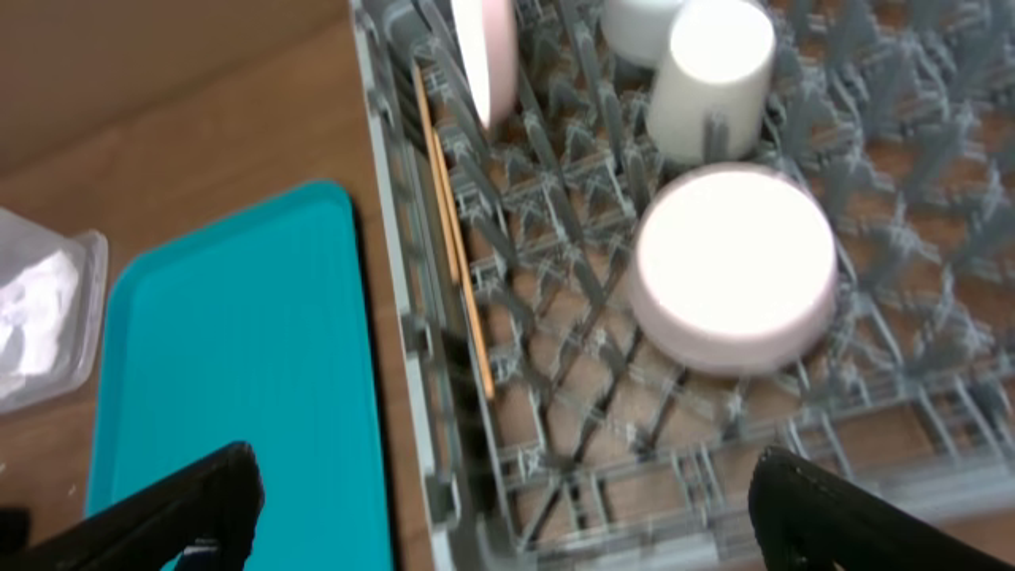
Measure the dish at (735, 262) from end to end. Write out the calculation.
Physical size ≈ 11.6 cm
Endpoints: (732, 164), (732, 375)
Size in pixels = 375 − 164 = 211 px
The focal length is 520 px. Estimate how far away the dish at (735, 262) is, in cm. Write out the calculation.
Depth = focal length × physical size ÷ size in pixels = 520 × 11.6 ÷ 211 = 28.6 cm
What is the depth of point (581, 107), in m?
0.431
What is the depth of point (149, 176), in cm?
61.7
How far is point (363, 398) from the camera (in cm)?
41.6
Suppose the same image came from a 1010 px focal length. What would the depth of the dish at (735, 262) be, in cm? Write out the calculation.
Depth = focal length × physical size ÷ size in pixels = 1010 × 11.6 ÷ 211 = 55.5 cm
